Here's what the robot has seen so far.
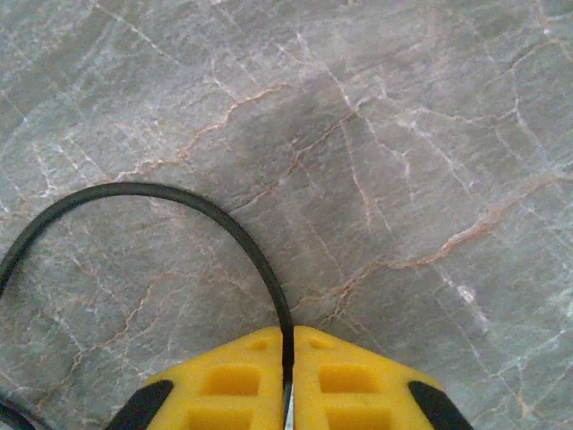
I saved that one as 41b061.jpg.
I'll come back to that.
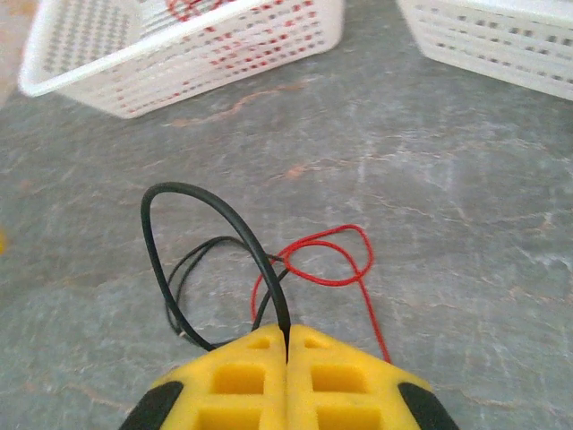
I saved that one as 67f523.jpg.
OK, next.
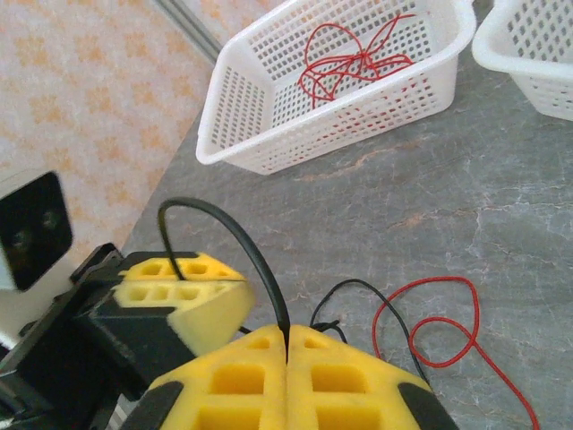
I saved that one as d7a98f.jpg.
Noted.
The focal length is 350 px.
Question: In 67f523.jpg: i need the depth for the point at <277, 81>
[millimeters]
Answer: The point at <277, 81> sits about 368 millimeters away.

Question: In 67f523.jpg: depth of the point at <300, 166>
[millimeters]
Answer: It's 321 millimeters away.

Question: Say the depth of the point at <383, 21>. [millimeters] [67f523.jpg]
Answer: About 349 millimeters.

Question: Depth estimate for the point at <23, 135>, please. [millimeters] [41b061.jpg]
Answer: Roughly 85 millimeters.

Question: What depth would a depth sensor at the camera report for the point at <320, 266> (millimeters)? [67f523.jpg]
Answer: Approximately 280 millimeters.

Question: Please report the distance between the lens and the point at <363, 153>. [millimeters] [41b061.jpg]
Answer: Its depth is about 84 millimeters.

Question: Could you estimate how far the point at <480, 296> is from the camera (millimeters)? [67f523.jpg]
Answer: About 234 millimeters.

